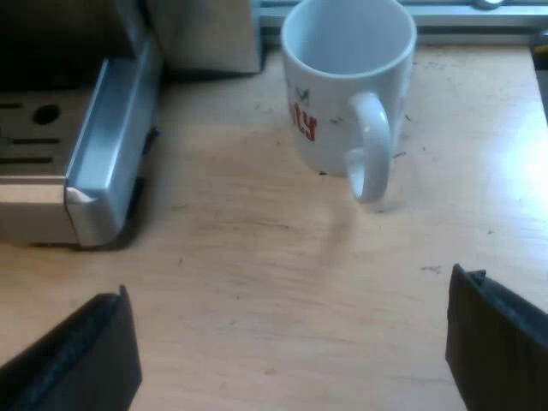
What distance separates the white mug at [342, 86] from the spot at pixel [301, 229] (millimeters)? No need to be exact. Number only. 104
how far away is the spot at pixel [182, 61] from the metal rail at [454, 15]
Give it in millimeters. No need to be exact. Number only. 223
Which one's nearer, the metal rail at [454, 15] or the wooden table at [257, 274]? wooden table
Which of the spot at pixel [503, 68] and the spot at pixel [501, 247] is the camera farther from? spot at pixel [503, 68]
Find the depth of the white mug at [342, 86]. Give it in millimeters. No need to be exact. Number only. 305
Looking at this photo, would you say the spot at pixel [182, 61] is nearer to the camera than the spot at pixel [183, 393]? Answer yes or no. no
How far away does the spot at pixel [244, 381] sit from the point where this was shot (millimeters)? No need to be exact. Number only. 309
